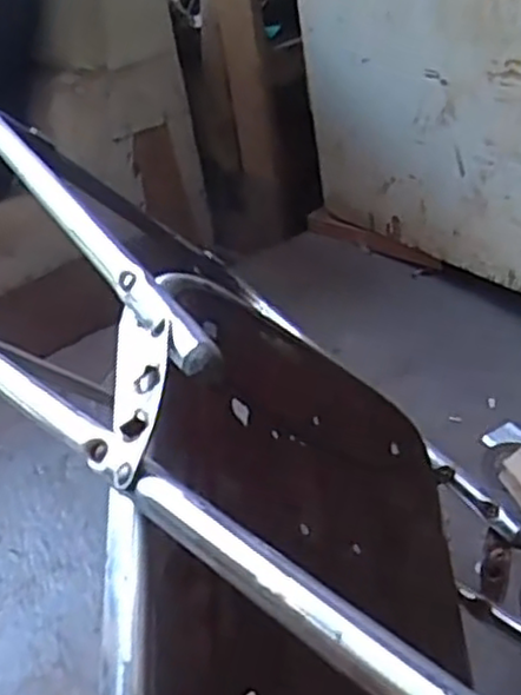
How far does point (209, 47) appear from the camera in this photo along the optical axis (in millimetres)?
1405

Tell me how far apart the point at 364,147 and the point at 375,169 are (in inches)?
1.40

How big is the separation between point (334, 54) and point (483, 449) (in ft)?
2.01

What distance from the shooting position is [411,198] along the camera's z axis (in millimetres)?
1172

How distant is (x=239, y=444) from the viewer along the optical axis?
0.53 metres

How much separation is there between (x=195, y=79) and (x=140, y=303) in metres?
1.11

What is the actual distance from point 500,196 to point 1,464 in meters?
0.72

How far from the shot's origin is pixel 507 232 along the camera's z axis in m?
1.05

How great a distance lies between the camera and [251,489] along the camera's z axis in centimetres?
51.1

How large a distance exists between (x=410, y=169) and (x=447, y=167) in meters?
0.08

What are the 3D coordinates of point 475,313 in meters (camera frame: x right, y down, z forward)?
(0.315, -0.050, 1.143)

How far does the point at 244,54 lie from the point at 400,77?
35.5cm

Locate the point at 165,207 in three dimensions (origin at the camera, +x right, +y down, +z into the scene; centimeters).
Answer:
(-17.1, -25.7, 147.2)

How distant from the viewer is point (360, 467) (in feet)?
2.10

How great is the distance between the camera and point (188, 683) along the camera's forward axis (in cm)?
41.7

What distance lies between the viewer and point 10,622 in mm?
838

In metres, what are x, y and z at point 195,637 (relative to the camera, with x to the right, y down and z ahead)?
(-0.034, 0.155, 0.432)

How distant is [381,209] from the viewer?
123.4cm
